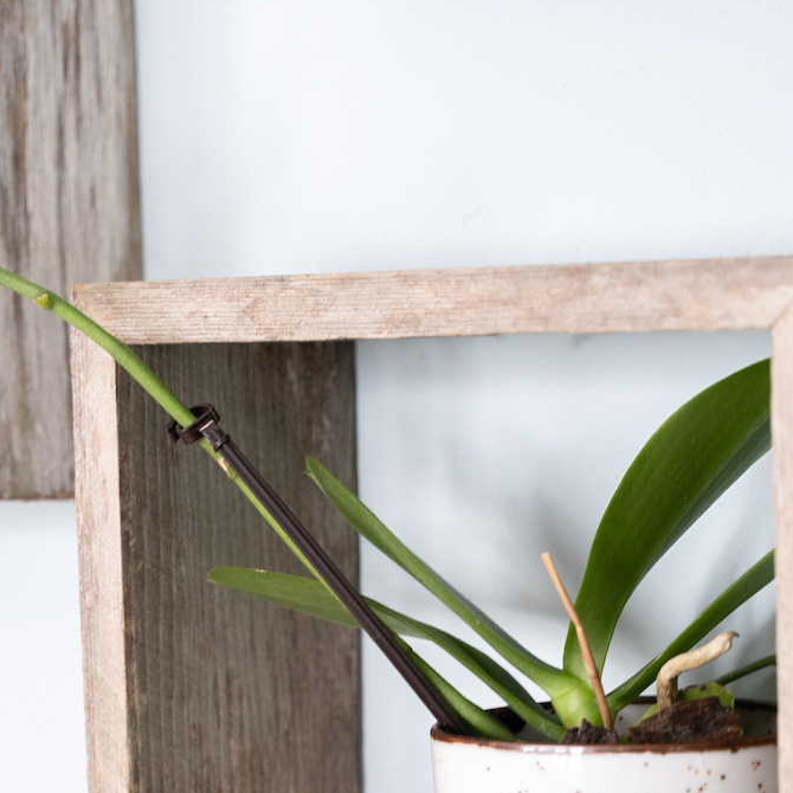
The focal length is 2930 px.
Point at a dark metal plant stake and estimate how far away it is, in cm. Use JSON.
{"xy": [316, 560], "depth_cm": 74.1}
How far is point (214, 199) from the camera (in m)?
0.88
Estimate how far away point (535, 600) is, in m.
0.82
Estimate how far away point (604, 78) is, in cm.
79.3
